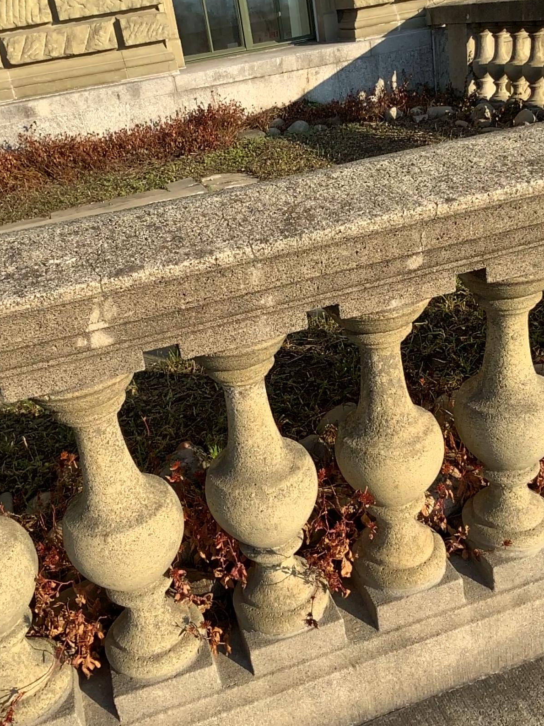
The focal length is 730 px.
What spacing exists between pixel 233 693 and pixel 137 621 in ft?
0.76

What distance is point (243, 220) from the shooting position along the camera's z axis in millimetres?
1016

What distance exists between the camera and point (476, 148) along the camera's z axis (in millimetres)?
1164

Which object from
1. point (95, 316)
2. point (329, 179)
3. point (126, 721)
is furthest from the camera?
point (126, 721)

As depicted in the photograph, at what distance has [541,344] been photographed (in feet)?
7.20

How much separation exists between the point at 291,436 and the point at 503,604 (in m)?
0.73

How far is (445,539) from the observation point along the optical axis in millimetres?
1586

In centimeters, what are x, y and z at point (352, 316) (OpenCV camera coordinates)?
(13, -8, 118)

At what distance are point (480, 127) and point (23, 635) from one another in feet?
3.98

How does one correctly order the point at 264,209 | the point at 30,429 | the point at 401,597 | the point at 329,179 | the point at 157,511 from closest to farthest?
the point at 264,209 < the point at 329,179 < the point at 157,511 < the point at 401,597 < the point at 30,429

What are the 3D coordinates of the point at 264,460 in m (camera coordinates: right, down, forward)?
(-0.01, 0.17, 1.26)

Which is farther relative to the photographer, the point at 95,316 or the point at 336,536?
the point at 336,536

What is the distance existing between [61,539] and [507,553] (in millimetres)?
869

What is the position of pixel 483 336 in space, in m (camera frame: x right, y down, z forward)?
(0.39, -0.05, 1.34)

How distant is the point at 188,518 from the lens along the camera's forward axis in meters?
1.58

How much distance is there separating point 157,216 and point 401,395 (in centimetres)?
54

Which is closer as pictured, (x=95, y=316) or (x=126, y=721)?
(x=95, y=316)

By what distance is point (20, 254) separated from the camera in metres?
1.01

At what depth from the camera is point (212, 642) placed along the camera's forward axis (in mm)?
1396

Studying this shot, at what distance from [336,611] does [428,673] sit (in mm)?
245

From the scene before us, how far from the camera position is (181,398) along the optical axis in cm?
213

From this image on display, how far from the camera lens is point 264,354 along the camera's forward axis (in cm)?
117

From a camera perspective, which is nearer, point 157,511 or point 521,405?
point 157,511
